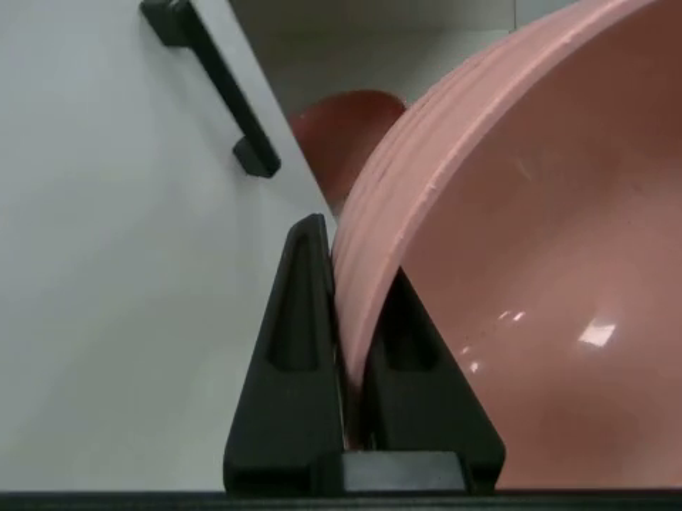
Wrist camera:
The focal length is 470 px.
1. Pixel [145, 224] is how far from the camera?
20 centimeters
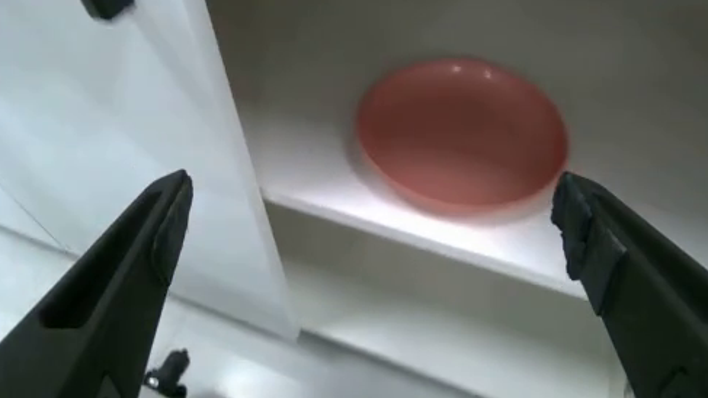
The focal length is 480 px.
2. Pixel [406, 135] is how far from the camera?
37 centimeters
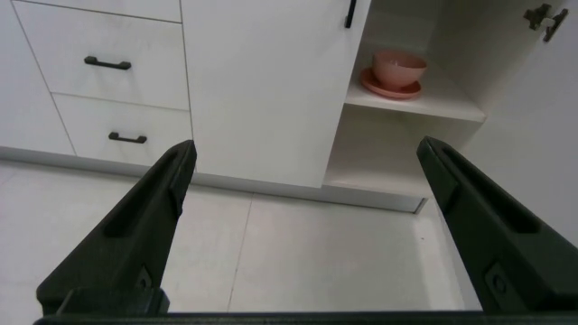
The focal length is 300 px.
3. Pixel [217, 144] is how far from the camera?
82 centimeters
